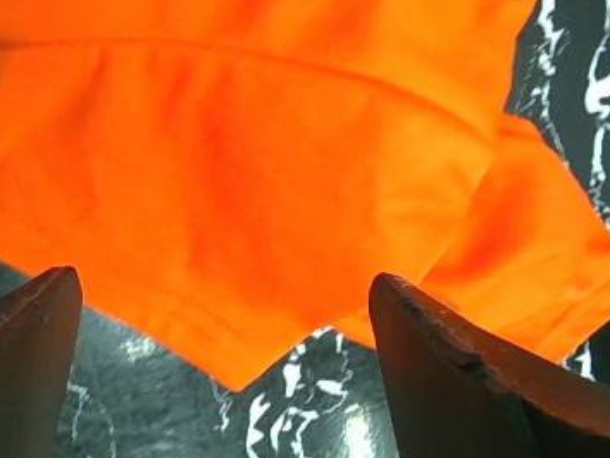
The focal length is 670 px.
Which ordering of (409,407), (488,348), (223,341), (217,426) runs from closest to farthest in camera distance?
(488,348)
(409,407)
(223,341)
(217,426)

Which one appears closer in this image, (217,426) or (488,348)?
(488,348)

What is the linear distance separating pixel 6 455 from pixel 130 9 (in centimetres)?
12.8

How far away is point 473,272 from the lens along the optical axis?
24.8 cm

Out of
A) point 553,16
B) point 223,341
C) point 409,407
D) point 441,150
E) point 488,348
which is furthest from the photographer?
point 553,16

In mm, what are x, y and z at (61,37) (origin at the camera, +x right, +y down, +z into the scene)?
(-69, -54, 182)

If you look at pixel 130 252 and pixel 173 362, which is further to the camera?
pixel 173 362

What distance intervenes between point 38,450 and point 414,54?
0.15m

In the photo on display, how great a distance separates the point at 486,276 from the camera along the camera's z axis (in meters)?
0.25

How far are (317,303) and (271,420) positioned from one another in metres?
0.07

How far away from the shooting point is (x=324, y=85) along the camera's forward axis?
195 mm

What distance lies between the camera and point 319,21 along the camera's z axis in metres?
0.19

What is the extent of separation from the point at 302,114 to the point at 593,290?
0.17 meters

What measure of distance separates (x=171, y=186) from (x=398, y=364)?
0.325ft

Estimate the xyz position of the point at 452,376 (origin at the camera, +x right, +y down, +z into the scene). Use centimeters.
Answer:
(2.1, 2.1, 10.2)

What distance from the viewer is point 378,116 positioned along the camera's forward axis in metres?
0.20

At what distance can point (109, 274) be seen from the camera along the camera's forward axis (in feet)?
0.70

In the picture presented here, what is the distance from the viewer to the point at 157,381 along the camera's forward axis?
0.25 m

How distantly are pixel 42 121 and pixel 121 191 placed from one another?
0.104 ft

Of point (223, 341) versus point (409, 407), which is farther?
point (223, 341)

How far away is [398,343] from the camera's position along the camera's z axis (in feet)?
0.44

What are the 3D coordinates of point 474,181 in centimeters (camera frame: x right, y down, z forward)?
(5.4, -1.6, 22.4)

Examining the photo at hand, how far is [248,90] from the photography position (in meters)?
0.19
